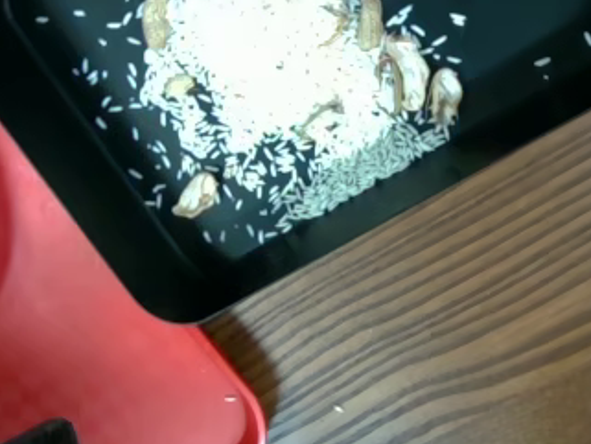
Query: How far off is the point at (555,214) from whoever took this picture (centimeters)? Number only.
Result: 27.5
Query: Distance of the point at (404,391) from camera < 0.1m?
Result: Nope.
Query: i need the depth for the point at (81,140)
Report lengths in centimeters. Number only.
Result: 30.1
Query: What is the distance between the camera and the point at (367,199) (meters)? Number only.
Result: 0.283
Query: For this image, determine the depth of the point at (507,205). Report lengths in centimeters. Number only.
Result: 27.8
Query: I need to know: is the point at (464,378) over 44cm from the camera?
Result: Nope.
